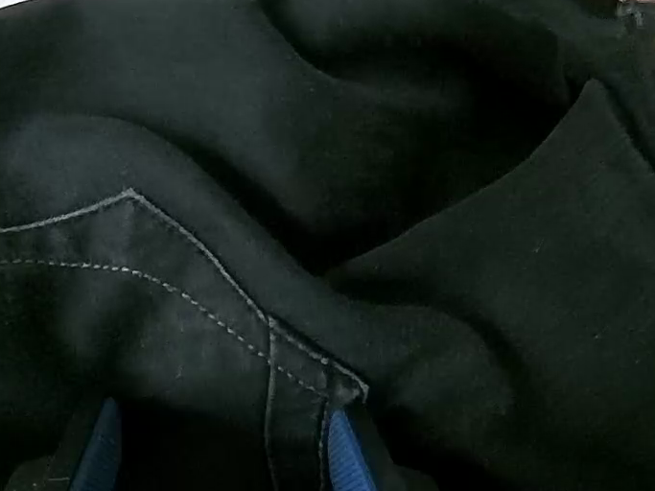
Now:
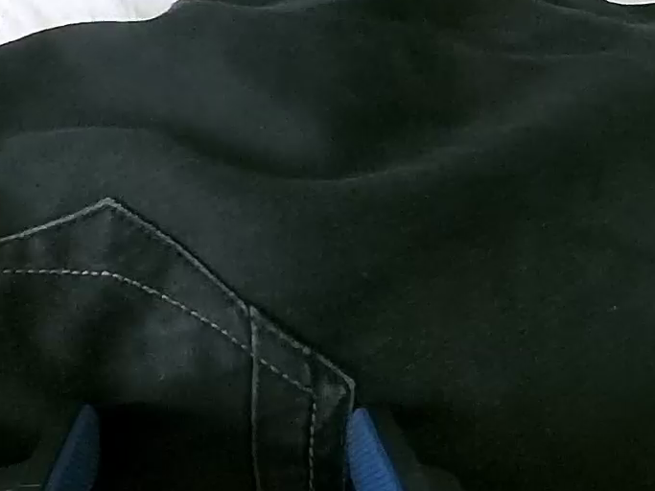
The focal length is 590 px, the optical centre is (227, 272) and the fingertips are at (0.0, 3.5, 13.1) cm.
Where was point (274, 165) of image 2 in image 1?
[288, 169]
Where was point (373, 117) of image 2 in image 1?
[384, 129]
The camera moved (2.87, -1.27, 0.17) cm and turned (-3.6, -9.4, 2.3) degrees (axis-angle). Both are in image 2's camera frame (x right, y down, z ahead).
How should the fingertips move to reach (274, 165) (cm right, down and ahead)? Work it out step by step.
In image 1: (288, 169)
Lens distortion: small
Corrected for the turn = (288, 169) rotated by (3.6, 9.4, -2.3) degrees = (385, 122)
Shift in x = 385 - 274 = 111 px
Pixels from centre = 385 - 227 = 158 px
Depth = (focal length × move right - pixels from centre × move ahead) / shift = (590 × 2.87 - 158 × 0.17) / 111 = (1693.3 - 26.86) / 111 = 1666.44 / 111 = 15.0 cm
Right of the camera = (x - centre x) × depth / focal length = (274 - 227) × 15.0 / 590 = 1.2 cm
Down from the camera = (y - centre y) × depth / focal length = (165 - 272) × 15.0 / 590 = -2.7 cm
From the fingertips = (right, down, depth) - fingertips = (1.2, -2.7, 15.0) - (0.0, 3.5, 13.1) = (1.2, -6.2, 1.9) cm
Would closing now pinch that exact spot? no
